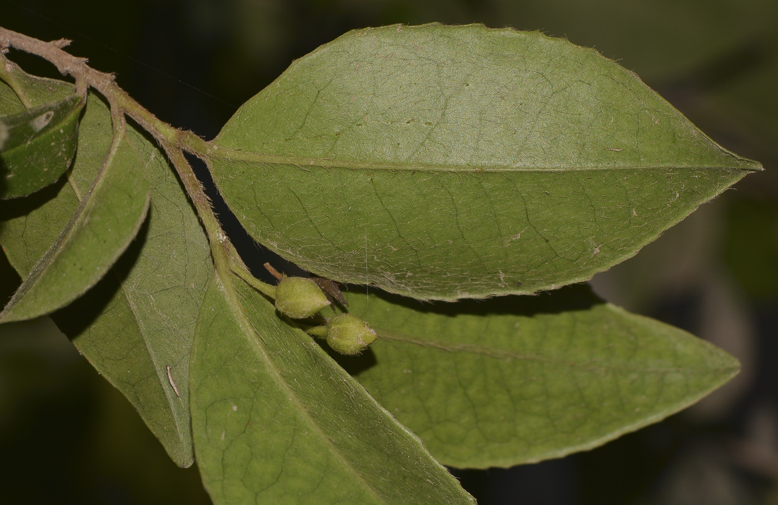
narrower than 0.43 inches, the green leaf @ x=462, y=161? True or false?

false

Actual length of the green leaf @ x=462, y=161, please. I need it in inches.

Lengthwise, the green leaf @ x=462, y=161 comes in at around 2.2 inches.

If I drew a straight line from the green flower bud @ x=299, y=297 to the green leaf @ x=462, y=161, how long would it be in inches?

The distance separating the green flower bud @ x=299, y=297 and the green leaf @ x=462, y=161 is roughly 0.8 inches.

